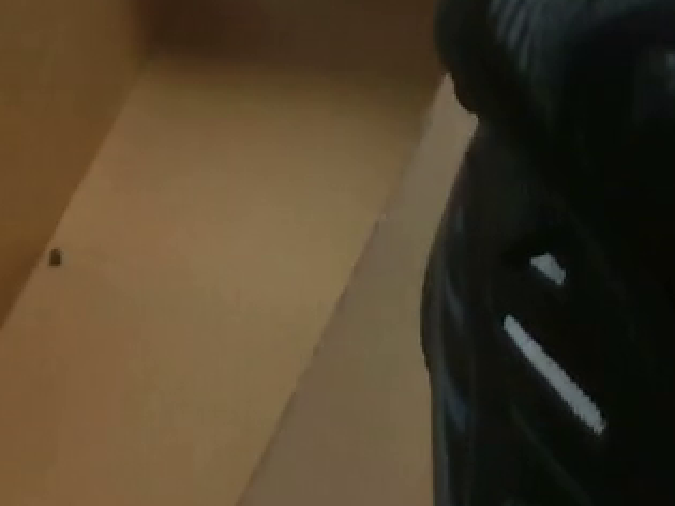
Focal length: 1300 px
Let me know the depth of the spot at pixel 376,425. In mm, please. Around 358 mm.
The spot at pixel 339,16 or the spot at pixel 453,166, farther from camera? Farther: the spot at pixel 339,16
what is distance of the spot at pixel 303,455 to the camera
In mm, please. The camera is 324 mm from the spot at pixel 303,455.
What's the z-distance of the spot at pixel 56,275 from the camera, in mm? Roughly 531 mm.
